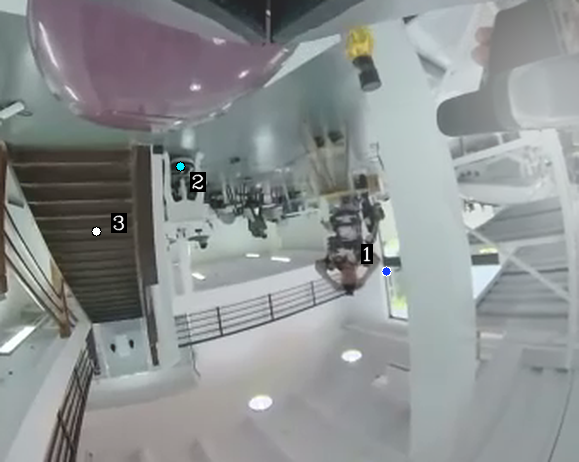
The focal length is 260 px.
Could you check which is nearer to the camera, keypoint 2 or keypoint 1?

keypoint 2

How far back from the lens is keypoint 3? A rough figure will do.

2.8 m

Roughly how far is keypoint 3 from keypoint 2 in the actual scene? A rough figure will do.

1.4 m

